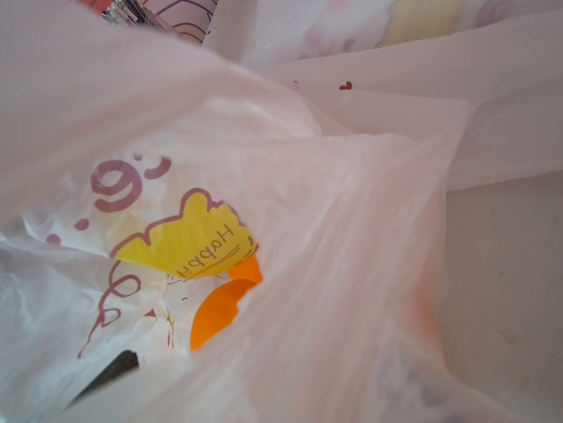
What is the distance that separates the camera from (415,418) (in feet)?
0.256

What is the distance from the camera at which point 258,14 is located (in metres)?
0.421

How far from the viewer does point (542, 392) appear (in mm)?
168

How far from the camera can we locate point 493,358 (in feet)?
0.602

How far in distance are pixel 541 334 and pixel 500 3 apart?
218 mm

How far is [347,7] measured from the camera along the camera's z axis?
12.40 inches

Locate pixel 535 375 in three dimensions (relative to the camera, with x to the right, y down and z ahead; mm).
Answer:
(140, 85, 171)

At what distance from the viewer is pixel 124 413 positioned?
3.15 inches

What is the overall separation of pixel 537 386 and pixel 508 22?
8.83 inches

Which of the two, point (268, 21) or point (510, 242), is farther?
point (268, 21)

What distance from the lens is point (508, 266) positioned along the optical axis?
189 millimetres

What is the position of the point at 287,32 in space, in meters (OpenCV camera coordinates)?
(0.005, -0.222, 0.371)

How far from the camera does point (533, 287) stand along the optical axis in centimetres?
18.1

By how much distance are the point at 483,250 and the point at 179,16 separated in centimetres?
65.1

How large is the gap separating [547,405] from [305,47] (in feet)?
1.167

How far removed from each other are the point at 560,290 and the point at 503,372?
0.054 m

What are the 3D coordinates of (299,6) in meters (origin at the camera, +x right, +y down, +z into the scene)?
(0.021, -0.246, 0.360)

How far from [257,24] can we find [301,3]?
0.090 metres

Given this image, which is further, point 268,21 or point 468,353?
point 268,21

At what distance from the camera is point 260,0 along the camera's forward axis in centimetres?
42.2
